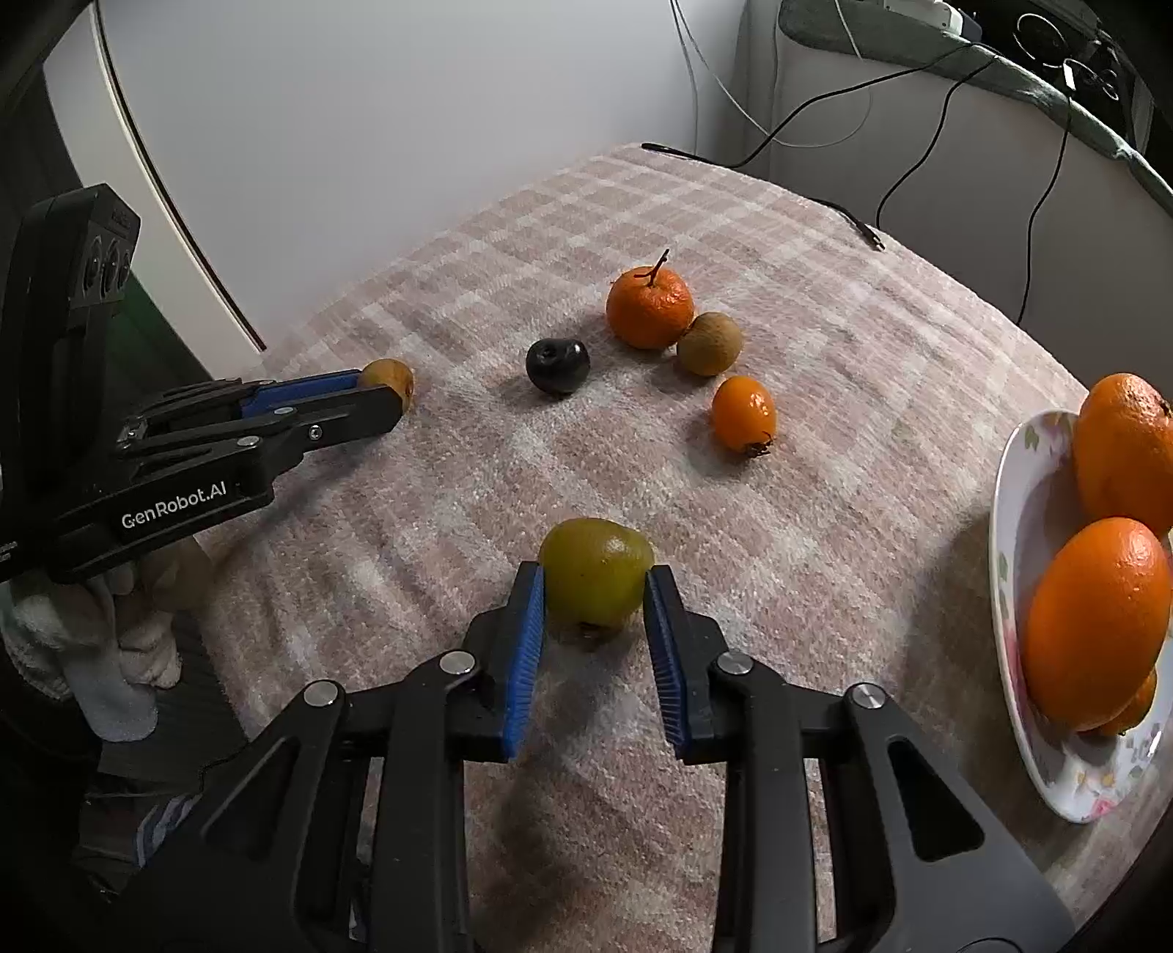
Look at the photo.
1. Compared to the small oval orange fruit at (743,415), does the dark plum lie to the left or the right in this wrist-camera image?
left
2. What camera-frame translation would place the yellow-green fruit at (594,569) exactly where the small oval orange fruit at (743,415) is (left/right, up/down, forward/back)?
right by 2.1 inches / up by 1.8 inches / forward by 1.4 inches
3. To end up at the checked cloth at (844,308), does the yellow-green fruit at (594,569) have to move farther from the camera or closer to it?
farther
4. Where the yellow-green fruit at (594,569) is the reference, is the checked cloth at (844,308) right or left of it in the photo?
right
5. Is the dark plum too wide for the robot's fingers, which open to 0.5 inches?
yep
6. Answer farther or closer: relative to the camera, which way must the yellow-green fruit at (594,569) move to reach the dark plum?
farther
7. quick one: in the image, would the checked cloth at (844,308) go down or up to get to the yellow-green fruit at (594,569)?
down
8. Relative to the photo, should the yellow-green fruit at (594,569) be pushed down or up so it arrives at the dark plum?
up
